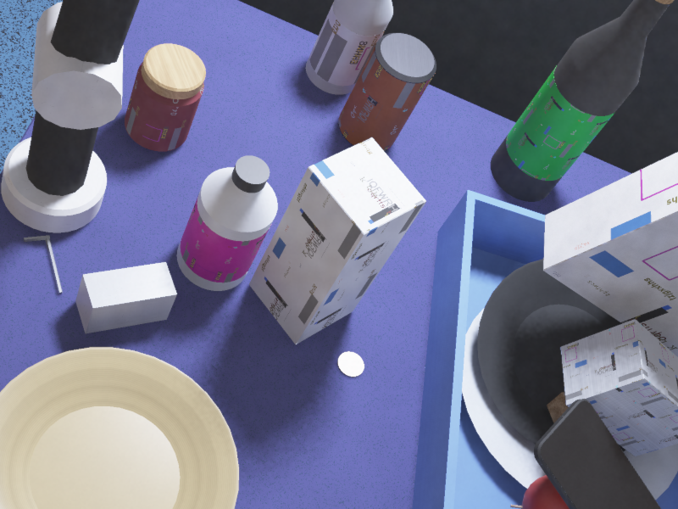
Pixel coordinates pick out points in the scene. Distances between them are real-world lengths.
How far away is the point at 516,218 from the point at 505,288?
0.257 ft

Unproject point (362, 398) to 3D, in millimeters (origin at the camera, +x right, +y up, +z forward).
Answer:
(21, -132, 1021)

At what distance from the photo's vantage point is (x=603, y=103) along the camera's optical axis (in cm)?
109.7

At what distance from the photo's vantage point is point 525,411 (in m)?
1.054

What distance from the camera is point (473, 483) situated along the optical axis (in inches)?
39.64

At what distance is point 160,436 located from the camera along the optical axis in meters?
0.931

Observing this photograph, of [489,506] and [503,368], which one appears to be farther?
[503,368]

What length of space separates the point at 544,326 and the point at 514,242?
99mm

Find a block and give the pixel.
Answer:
(125, 297)

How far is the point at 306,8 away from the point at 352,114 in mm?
326

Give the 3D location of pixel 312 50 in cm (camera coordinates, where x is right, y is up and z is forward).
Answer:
(-2.9, 22.3, 121.4)

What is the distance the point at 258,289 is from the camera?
3.404 ft

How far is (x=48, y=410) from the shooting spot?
907 mm

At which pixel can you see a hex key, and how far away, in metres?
(51, 259), 0.989 metres

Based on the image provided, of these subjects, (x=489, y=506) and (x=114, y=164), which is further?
(x=114, y=164)

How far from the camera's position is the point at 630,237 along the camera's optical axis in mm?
945

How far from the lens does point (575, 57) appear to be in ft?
3.576

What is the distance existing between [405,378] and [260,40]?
0.425 meters

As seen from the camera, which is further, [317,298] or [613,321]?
[613,321]
